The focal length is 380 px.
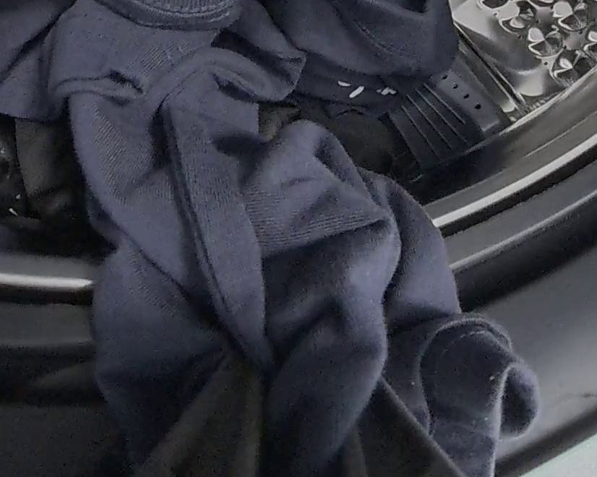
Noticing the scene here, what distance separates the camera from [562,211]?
0.100 m

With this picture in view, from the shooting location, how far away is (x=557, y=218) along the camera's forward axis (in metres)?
0.101

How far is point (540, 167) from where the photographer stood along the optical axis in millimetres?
110

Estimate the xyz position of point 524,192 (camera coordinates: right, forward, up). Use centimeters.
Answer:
(7.3, 11.0, 1.2)

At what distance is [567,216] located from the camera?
0.330ft

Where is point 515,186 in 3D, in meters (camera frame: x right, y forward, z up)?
(0.070, 0.111, 0.014)

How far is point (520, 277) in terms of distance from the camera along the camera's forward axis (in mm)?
105

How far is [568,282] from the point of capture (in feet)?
0.328

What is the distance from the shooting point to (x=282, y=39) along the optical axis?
0.111 meters

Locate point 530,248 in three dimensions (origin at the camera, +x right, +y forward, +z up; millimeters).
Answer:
(69, 104, -6)

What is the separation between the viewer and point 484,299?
4.23 inches

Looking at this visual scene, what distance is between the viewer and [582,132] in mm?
104
